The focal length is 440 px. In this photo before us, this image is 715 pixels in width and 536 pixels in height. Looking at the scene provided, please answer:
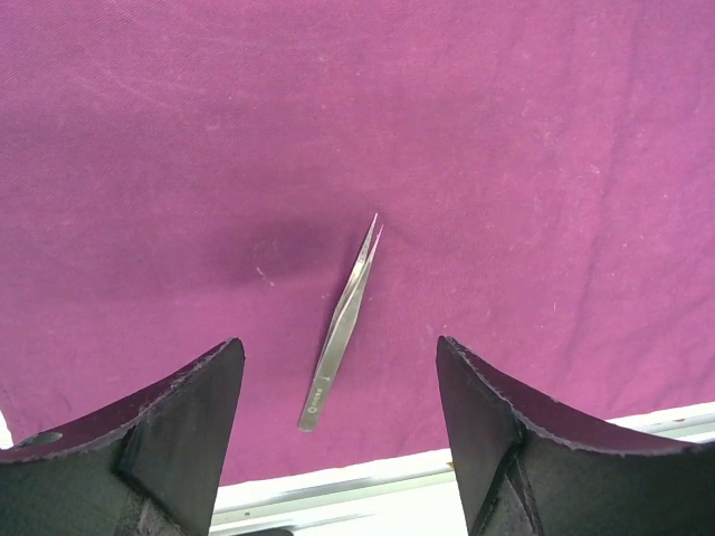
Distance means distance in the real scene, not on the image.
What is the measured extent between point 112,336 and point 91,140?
0.090 m

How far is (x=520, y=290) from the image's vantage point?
9.27 inches

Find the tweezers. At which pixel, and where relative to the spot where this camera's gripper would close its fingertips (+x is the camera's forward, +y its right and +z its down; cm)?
(344,324), offset (7.4, -0.2, 0.2)

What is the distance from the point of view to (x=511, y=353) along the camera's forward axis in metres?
0.251

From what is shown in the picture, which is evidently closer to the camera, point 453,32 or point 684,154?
point 453,32

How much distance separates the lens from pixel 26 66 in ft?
0.520

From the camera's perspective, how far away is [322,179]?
19.4 cm

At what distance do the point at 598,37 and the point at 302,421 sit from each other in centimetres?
23.9

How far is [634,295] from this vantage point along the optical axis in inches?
9.89

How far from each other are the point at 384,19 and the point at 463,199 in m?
0.085

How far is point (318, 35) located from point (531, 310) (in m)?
0.175

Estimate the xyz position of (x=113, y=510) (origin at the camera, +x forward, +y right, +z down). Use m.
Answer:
(0.069, -0.040, 0.038)

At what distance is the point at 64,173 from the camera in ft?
0.572

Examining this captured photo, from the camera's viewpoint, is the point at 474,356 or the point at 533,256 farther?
the point at 533,256

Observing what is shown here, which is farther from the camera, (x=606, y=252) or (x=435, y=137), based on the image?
(x=606, y=252)

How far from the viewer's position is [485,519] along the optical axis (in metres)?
0.096

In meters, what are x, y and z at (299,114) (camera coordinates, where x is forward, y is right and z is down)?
(0.182, -0.027, -0.066)

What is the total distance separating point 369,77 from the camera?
0.181m
